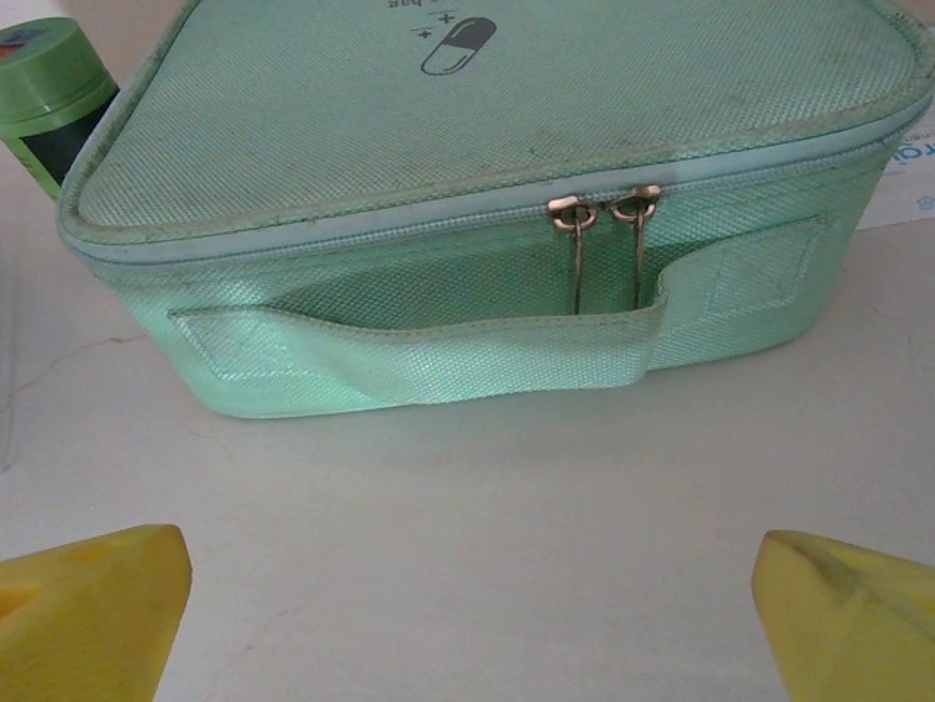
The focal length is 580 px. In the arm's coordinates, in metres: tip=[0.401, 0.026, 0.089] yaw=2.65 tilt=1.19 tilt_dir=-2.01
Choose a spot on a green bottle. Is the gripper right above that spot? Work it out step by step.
Green bottle: at (47, 92)
Going straight down, the gripper lands at: (512, 667)
Gap right in the image ~ -0.158 m
Gap up in the image ~ 0.176 m
Image right, in the arm's axes = (cos(yaw), sin(yaw)) = (cos(2.65), sin(2.65)) = (-0.882, 0.472)
Image up, in the arm's axes = (-sin(yaw), cos(yaw)) = (-0.472, -0.882)
Move = gap right * image right + gap up * image up = -0.158 * (-0.882, 0.472) + 0.176 * (-0.472, -0.882) = (0.056, -0.230) m
Target = tip + move = (0.401, 0.026) + (0.056, -0.230) = (0.457, -0.204) m
Distance to move = sqrt(0.056**2 + (-0.230)**2) = 0.237 m
Lined up (within 0.02 m)? 0.237 >= 0.02, so no
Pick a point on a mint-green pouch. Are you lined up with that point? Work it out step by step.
Mint-green pouch: at (484, 190)
Going straight down, the gripper lands at: (512, 667)
Gap right in the image ~ 0.005 m (measured in the arm's xy plane; from this camera angle, the point appears left of the landing spot)
Gap up in the image ~ 0.086 m
Image right, in the arm's axes = (cos(yaw), sin(yaw)) = (cos(2.65), sin(2.65)) = (-0.882, 0.472)
Image up, in the arm's axes = (-sin(yaw), cos(yaw)) = (-0.472, -0.882)
Move = gap right * image right + gap up * image up = 0.005 * (-0.882, 0.472) + 0.086 * (-0.472, -0.882) = (-0.045, -0.073) m
Target = tip + move = (0.401, 0.026) + (-0.045, -0.073) = (0.356, -0.047) m
Distance to move = sqrt((-0.045)**2 + (-0.073)**2) = 0.086 m
Lined up (within 0.02 m)? 0.086 >= 0.02, so no
